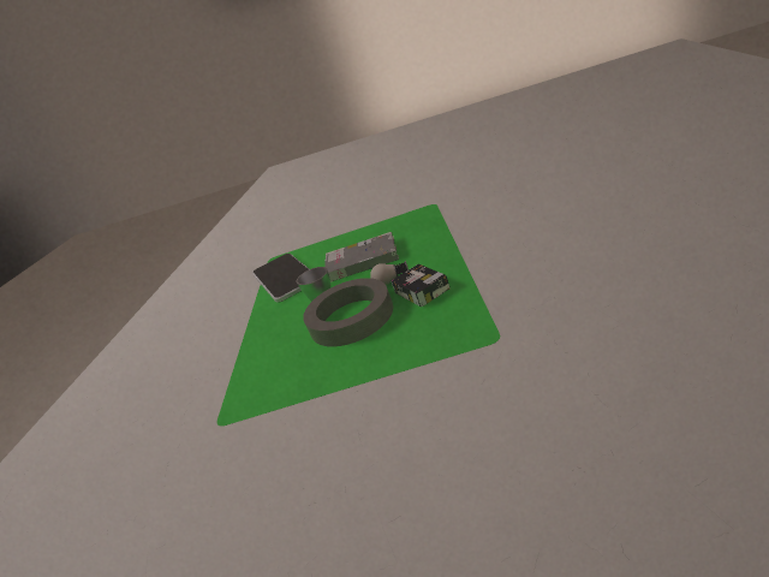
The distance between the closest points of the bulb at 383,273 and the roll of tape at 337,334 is 0.007 m.
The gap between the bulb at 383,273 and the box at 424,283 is 0.011 m.
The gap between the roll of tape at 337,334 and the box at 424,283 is 0.011 m.
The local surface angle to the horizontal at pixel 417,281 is 0 deg.
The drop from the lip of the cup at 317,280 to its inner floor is 0.028 m.
